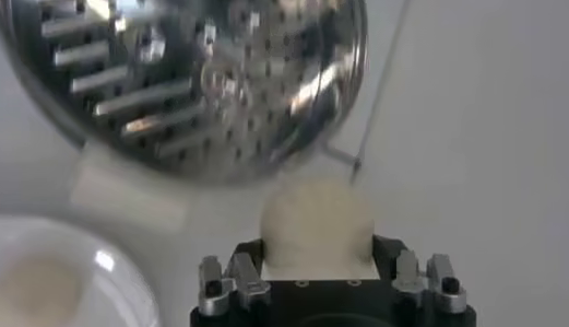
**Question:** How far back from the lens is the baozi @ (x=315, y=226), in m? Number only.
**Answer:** 0.23

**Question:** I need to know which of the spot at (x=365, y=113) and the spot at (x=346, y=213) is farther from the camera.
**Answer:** spot at (x=365, y=113)

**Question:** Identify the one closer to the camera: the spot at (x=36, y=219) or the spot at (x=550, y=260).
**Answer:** spot at (x=36, y=219)

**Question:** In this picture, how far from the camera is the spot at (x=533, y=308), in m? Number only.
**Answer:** 0.58

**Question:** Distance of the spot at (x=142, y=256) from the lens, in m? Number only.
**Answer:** 0.43

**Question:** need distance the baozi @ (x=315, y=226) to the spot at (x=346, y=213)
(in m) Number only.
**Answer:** 0.02

